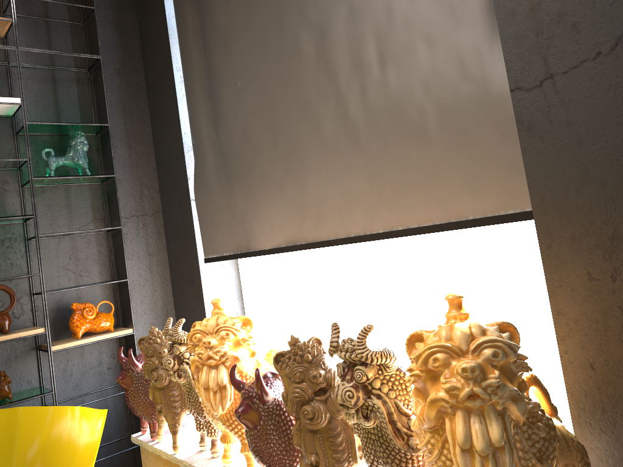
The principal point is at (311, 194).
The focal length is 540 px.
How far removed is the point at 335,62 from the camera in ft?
7.59

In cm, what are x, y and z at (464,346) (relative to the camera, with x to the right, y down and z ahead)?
(31, 31, 111)

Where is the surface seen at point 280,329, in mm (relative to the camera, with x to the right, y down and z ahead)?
(-243, 1046, 4176)

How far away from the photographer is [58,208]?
11.4 feet

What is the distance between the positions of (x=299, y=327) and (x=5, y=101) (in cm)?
260

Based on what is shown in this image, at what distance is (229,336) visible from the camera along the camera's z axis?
1904 millimetres

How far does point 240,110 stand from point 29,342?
6.30 ft

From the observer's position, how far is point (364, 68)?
7.17ft

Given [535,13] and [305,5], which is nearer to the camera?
[535,13]

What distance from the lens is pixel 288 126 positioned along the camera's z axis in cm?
258

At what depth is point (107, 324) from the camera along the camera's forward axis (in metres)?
3.35

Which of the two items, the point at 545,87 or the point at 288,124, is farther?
the point at 288,124

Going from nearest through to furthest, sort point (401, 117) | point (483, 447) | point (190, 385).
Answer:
point (483, 447) < point (401, 117) < point (190, 385)

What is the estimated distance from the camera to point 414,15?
1.98 metres

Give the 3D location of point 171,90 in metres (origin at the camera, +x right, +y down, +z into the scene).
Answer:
(-0.91, -0.68, 3.50)

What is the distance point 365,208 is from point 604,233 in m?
1.04

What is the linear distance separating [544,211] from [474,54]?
64cm

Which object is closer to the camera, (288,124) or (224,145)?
(288,124)

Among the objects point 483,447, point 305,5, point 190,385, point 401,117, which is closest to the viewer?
point 483,447

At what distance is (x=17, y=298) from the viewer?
3.25 meters

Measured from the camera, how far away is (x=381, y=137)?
2122 mm

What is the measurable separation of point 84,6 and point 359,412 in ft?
10.6

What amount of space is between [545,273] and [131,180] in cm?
287
